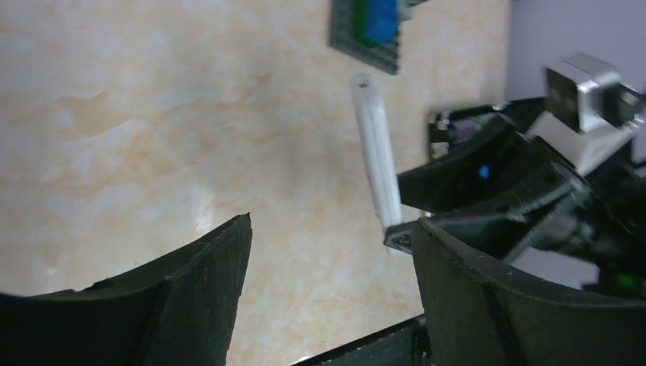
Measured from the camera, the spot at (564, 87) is 20.7 cm away.
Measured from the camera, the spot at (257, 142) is 35.6 cm away.
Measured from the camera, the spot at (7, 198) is 21.7 cm away.
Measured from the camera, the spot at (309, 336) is 39.9 cm away.
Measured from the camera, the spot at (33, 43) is 22.9 cm away.
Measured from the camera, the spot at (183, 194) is 29.9 cm away.
